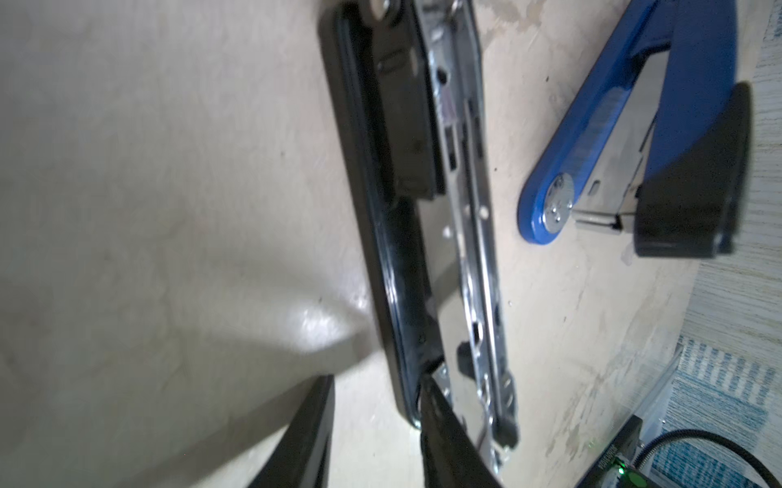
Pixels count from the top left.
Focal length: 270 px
the long black opened stapler located at [406, 253] offset left or right of the fingertips (cm; use signs: + is right): +1.2
jaws-to-blue stapler located at [593, 126] translation (cm; positive means right and up and forward): +11.3, +7.2, +8.4
the long black opened stapler located at [406, 253] along-axis distance ahead of gripper (cm): 1.9
Hand cam up/down from the tool axis for the long black opened stapler located at [406, 253]: up
